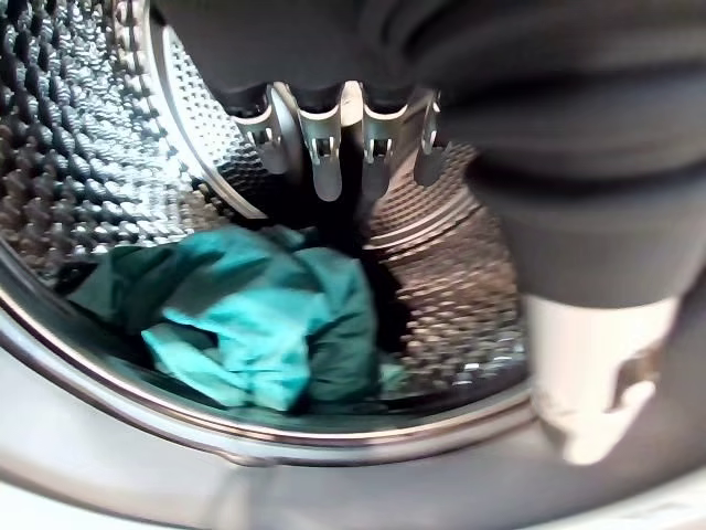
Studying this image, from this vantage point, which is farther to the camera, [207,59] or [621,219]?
[207,59]

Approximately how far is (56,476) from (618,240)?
25.1cm

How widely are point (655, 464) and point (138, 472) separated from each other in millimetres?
241

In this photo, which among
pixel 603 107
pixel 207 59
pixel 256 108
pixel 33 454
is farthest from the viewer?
pixel 33 454

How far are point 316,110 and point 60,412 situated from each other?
0.619 feet

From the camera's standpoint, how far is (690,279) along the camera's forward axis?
0.236ft

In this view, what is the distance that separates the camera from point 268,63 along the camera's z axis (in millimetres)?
79

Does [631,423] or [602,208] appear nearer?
[602,208]

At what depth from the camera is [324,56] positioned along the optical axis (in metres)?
0.073

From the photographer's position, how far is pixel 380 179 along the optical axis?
174 mm

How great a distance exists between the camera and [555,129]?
57 millimetres

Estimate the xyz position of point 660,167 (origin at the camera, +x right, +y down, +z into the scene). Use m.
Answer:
(0.050, -0.020, 0.058)

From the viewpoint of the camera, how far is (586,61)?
0.166 ft

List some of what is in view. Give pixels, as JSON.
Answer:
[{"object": "studded steel drum", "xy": [65, 145]}]

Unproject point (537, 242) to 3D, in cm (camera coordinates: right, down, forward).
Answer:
(3.7, -0.9, 7.2)

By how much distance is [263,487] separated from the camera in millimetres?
200

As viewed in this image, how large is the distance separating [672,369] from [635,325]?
68mm

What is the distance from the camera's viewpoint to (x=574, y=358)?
0.289 feet
